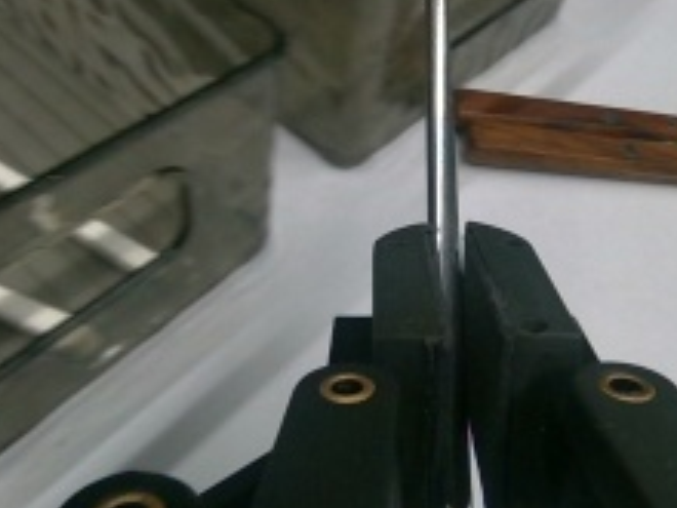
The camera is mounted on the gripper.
pixel (275, 247) distance from viewpoint (centimetres): 21.2
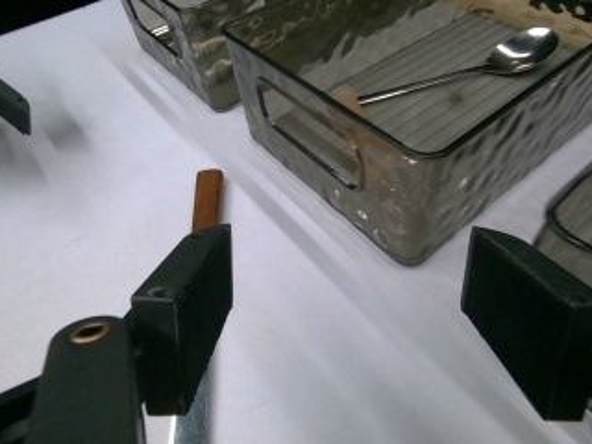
pixel (139, 61) distance from viewpoint (centimetres): 36.8
